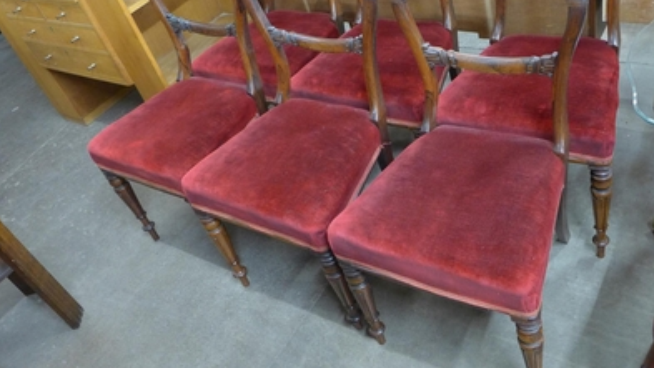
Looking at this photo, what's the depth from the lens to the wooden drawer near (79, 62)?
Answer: 2.9 metres
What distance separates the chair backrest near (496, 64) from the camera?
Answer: 1.7 metres
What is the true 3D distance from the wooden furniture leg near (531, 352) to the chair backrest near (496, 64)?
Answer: 0.7 metres
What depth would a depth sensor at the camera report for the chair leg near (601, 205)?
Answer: 2.0 metres
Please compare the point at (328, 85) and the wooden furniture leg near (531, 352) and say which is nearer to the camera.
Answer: The wooden furniture leg near (531, 352)
